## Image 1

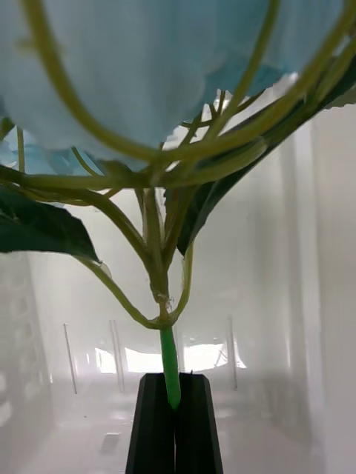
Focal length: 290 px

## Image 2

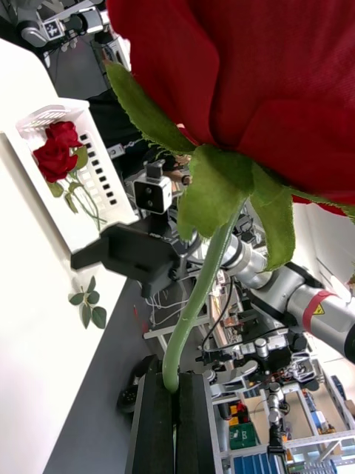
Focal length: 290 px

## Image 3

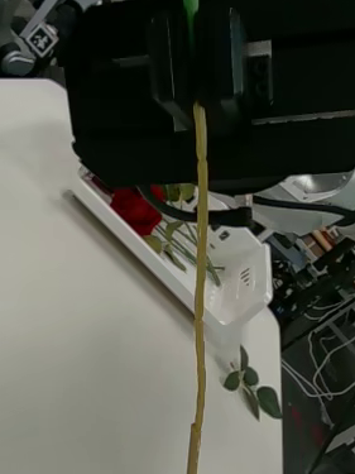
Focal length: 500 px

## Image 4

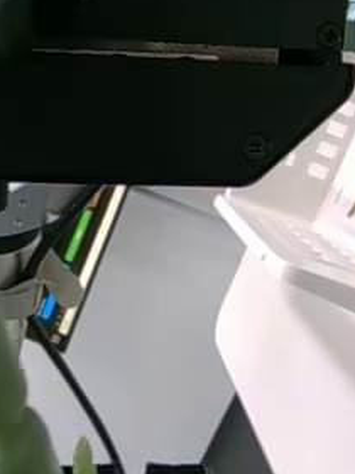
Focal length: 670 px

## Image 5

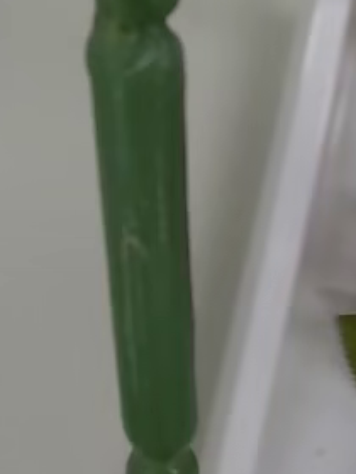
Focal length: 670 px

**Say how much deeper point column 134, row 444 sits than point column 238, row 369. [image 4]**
1.907 m

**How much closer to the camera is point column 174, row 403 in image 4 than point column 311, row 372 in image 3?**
0.768 m

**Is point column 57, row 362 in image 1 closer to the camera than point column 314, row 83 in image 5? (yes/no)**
no

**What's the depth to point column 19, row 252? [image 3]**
0.569 m

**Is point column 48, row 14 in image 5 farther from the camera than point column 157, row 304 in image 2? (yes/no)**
no

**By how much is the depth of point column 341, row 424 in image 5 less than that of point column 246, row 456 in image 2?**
3.790 m

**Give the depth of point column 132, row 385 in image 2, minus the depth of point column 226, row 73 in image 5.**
1.951 m

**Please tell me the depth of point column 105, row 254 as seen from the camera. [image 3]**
0.720 m

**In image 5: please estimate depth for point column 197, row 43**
0.275 m

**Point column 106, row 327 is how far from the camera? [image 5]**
0.274 m

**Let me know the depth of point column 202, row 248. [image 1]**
0.254 m

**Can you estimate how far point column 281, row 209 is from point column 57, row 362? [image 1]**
0.253 m

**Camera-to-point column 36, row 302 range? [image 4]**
0.341 m

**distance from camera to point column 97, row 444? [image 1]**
0.266 m

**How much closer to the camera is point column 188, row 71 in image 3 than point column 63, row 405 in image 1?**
0.128 m

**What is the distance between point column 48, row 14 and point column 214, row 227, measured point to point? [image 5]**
0.116 m

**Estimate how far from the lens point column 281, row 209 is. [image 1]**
0.245 m

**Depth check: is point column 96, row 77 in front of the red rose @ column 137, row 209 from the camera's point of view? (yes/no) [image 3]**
yes

